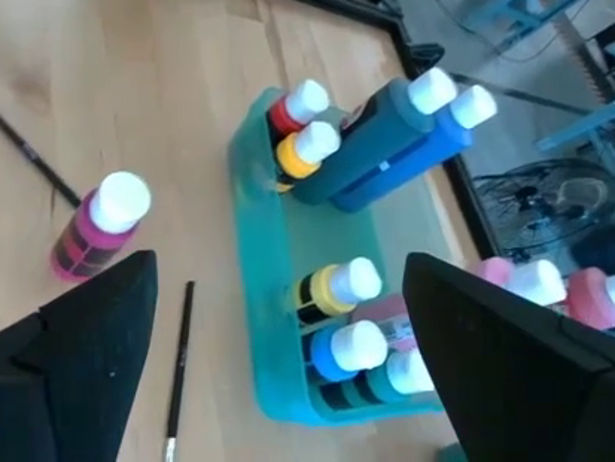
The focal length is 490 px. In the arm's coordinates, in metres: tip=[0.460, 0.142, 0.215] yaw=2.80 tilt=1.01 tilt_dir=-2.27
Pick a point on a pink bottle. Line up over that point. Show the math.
Pink bottle: at (602, 297)
Going straight down, the gripper lands at: (67, 402)
Error right in the picture: about 0.380 m
Error up in the picture: about 0.090 m
Picture right, in the arm's axes = (cos(yaw), sin(yaw)) = (cos(2.80), sin(2.80)) = (-0.942, 0.335)
Picture up, in the arm's axes = (-sin(yaw), cos(yaw)) = (-0.335, -0.942)
Move = error right * picture right + error up * picture up = 0.380 * (-0.942, 0.335) + 0.090 * (-0.335, -0.942) = (-0.388, 0.043) m
Goal = tip + move = (0.460, 0.142) + (-0.388, 0.043) = (0.072, 0.185) m
Distance to move = sqrt((-0.388)^2 + 0.043^2) = 0.390 m
Lined up to begin with (within 0.02 m)? 0.390 >= 0.02, so no
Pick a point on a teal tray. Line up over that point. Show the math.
Teal tray: at (313, 233)
Going straight down, the gripper lands at: (67, 402)
Error right in the picture: about 0.193 m
Error up in the picture: about 0.160 m
Picture right, in the arm's axes = (cos(yaw), sin(yaw)) = (cos(2.80), sin(2.80)) = (-0.942, 0.335)
Picture up, in the arm's axes = (-sin(yaw), cos(yaw)) = (-0.335, -0.942)
Move = error right * picture right + error up * picture up = 0.193 * (-0.942, 0.335) + 0.160 * (-0.335, -0.942) = (-0.235, -0.086) m
Goal = tip + move = (0.460, 0.142) + (-0.235, -0.086) = (0.225, 0.056) m
Distance to move = sqrt((-0.235)^2 + (-0.086)^2) = 0.250 m
Lined up to begin with (within 0.02 m)? 0.250 >= 0.02, so no
